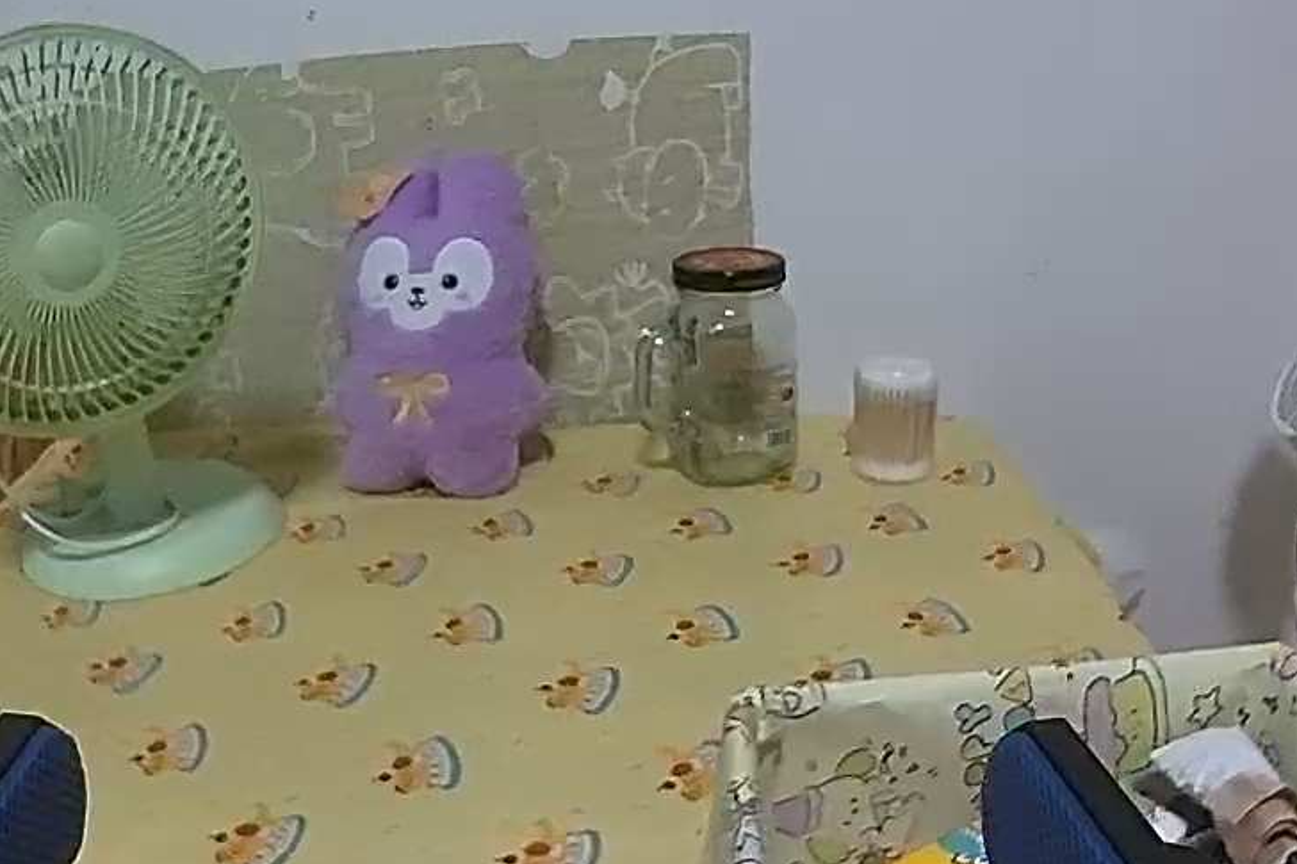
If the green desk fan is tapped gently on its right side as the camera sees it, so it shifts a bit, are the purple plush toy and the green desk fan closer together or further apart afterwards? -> further apart
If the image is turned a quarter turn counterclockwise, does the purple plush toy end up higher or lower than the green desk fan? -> higher
